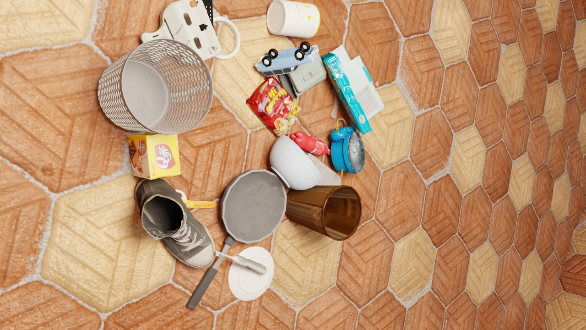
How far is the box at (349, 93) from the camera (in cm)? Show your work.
Endpoints: (332, 50), (372, 129)
Actual size ≈ 24.1 cm
Apparent size = √((372 − 332)² + (129 − 50)²) = 89 px
Focal length ≈ 420 px
Depth = focal length × actual size / apparent size = 420 × 24.1 / 89 = 113.7 cm
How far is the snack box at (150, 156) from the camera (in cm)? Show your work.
Endpoints: (129, 155), (179, 155)
Actual size ≈ 9.7 cm
Apparent size = 179 − 129 = 50 px
Depth = focal length × actual size / apparent size = 420 × 9.7 / 50 = 81.5 cm
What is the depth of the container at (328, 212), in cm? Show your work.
Endpoints: (285, 212), (362, 212)
Actual size ≈ 19.3 cm
Apparent size = 362 − 285 = 77 px
Depth = focal length × actual size / apparent size = 420 × 19.3 / 77 = 105.3 cm
